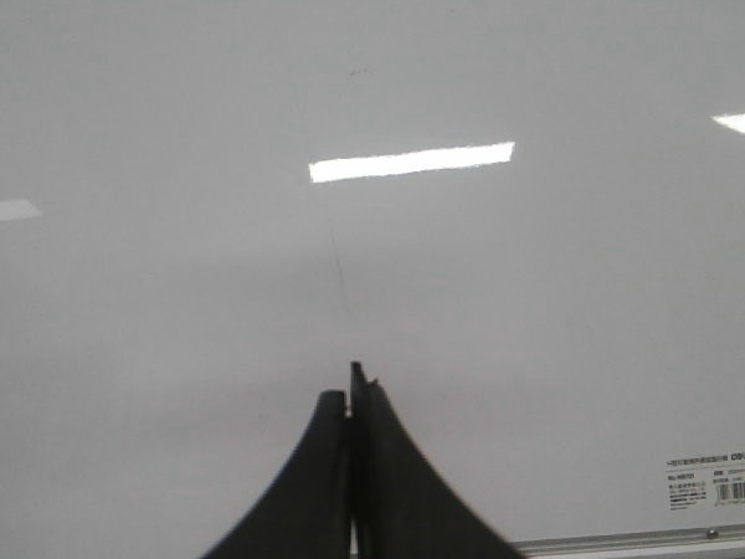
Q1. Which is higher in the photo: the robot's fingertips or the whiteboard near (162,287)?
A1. the whiteboard near (162,287)

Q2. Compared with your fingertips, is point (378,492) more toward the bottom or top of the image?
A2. bottom

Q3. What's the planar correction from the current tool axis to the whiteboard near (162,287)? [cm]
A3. left: 9.9 cm, down: 5.1 cm

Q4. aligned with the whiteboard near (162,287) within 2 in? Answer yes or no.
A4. no

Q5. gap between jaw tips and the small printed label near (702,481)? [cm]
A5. 29.1 cm

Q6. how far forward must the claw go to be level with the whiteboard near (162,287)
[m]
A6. 0.196 m

